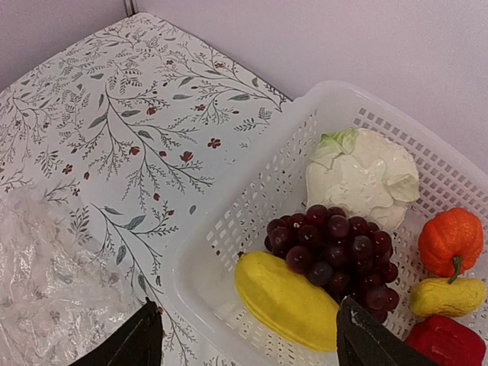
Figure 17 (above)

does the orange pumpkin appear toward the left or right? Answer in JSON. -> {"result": "right"}
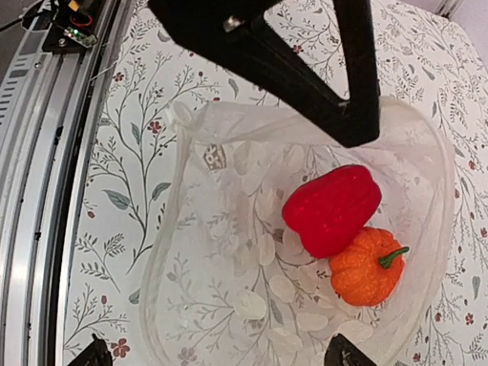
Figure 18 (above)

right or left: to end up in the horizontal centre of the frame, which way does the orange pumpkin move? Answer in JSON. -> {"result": "left"}
